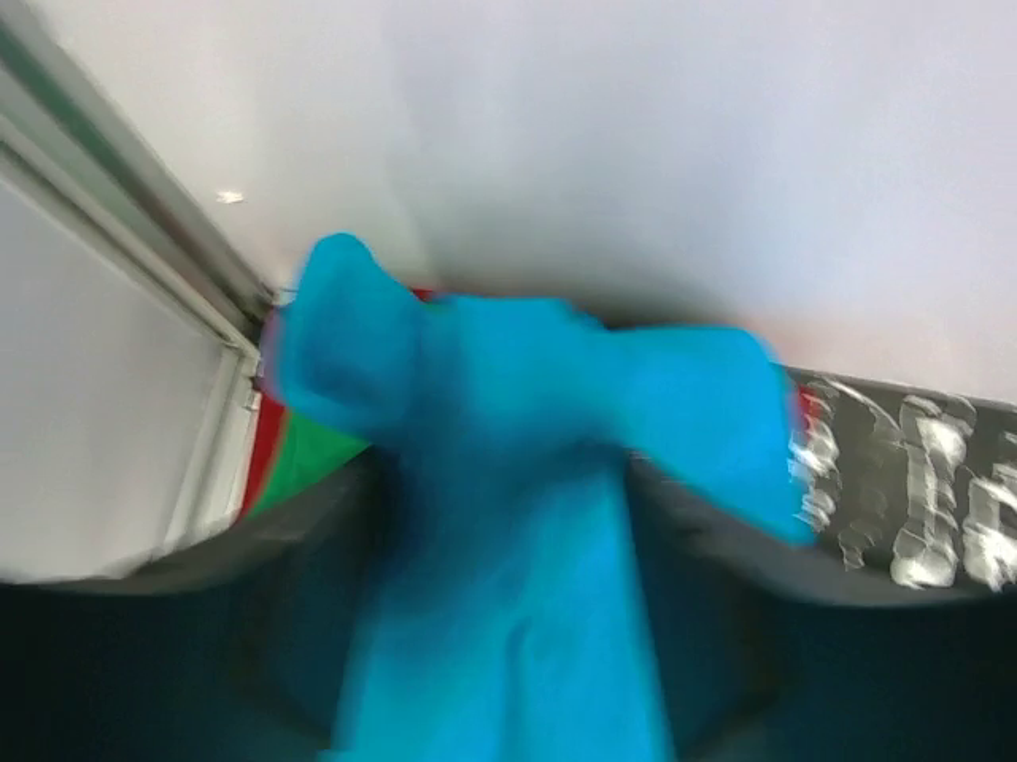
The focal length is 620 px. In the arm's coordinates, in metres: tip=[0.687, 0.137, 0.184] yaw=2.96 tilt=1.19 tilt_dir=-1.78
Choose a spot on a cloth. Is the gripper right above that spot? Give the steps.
Cloth: at (502, 651)
Where the gripper would land: (502, 471)
Error right in the picture ~ 0.001 m
Error up in the picture ~ -0.043 m
Picture right, in the arm's axes = (cos(yaw), sin(yaw)) = (cos(2.96), sin(2.96)) = (-0.984, 0.181)
Picture up, in the arm's axes = (-sin(yaw), cos(yaw)) = (-0.181, -0.984)
Move = error right * picture right + error up * picture up = 0.001 * (-0.984, 0.181) + (-0.043) * (-0.181, -0.984) = (0.007, 0.042) m
Target = tip + move = (0.687, 0.137) + (0.007, 0.042) = (0.694, 0.179) m
Length of the move = sqrt(0.007**2 + 0.042**2) = 0.043 m
Lined up (within 0.02 m)? 0.043 >= 0.02, so no
